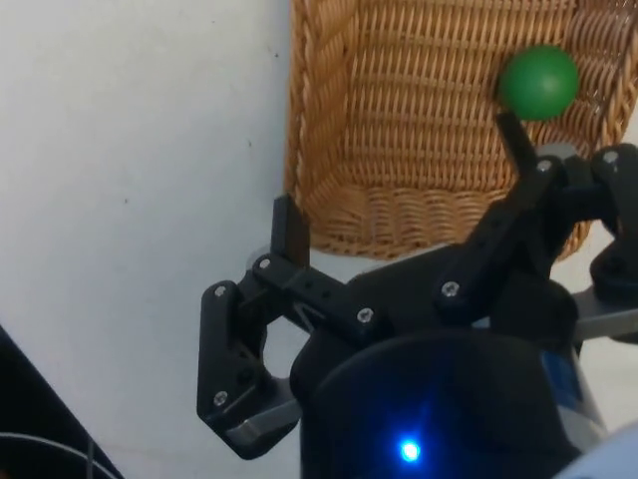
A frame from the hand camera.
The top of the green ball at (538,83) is 5 centimetres above the work surface.
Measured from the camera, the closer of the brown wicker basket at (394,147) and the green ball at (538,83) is the green ball.
